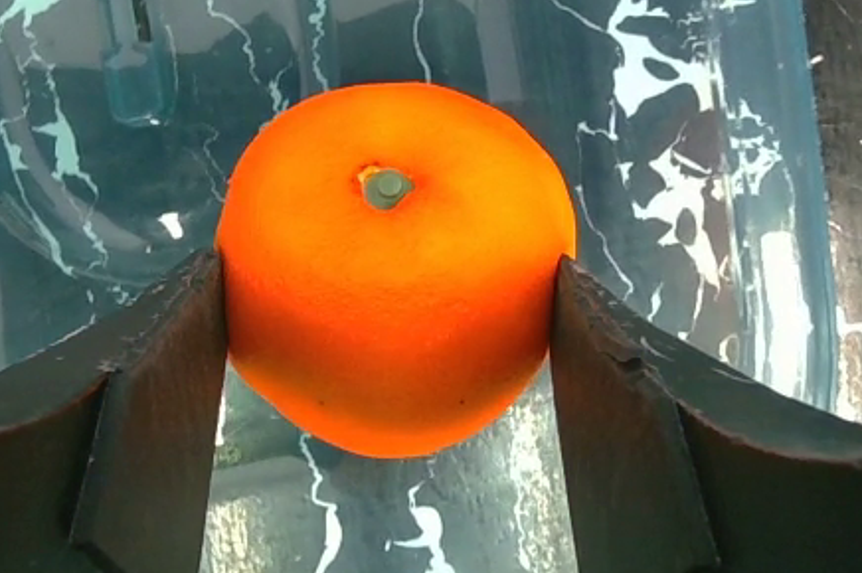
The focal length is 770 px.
How far would the fingers have to move in a straight line to touch the orange fake fruit at (392, 218), in cm? Just the number. 2.0
